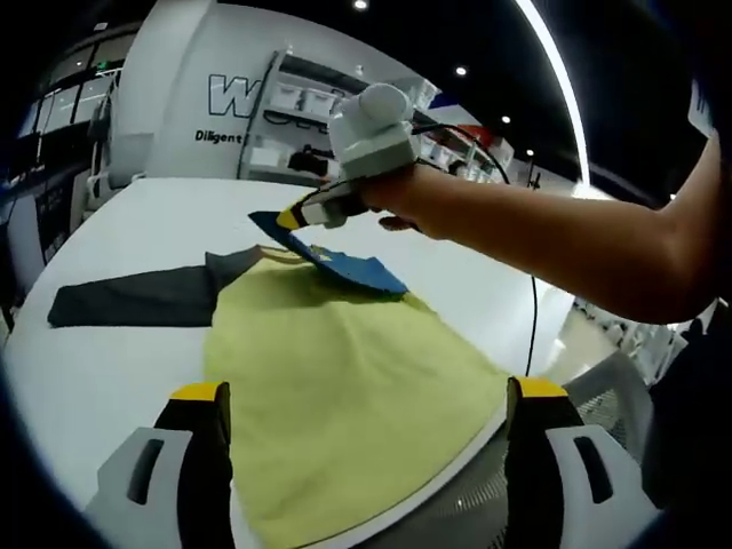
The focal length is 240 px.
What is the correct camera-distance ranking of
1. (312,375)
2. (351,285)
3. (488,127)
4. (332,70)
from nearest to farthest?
(312,375) < (351,285) < (332,70) < (488,127)

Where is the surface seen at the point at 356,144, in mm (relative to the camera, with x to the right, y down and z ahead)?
(-12, -108, 180)

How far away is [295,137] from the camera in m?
2.349

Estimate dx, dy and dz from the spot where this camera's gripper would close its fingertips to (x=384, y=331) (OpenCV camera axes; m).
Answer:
(0.022, 0.026, 0.203)

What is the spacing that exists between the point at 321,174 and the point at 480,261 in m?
1.806

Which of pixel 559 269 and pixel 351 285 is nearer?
pixel 559 269

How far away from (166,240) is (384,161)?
425 mm

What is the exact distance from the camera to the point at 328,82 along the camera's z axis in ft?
6.861

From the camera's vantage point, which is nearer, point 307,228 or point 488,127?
point 307,228

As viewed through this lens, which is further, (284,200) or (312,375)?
(284,200)

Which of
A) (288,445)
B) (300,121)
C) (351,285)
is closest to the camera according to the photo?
(288,445)

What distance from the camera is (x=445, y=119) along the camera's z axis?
3453 millimetres

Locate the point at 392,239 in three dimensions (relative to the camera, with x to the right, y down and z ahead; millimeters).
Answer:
(67, -109, 742)

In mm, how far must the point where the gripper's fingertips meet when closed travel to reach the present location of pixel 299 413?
109

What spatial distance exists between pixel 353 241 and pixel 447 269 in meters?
0.268

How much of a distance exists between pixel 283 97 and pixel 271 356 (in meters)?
2.223

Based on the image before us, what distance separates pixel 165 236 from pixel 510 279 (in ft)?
3.370

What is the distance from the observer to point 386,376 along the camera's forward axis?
255 mm

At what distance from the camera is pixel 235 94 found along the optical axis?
1.669 meters

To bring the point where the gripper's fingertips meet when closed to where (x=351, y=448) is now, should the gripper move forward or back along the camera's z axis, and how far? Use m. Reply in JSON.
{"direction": "forward", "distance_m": 0.042}

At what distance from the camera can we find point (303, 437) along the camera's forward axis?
162 mm

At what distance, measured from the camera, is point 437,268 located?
2.069 feet

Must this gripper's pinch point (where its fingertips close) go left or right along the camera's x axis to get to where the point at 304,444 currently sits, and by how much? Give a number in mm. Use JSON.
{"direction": "left", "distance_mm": 51}

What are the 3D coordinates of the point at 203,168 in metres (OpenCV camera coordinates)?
(-1.743, -1.103, 1.896)

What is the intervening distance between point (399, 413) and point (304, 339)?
134 millimetres

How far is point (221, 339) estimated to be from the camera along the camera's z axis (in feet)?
0.694

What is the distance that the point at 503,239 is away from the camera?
16.1 cm
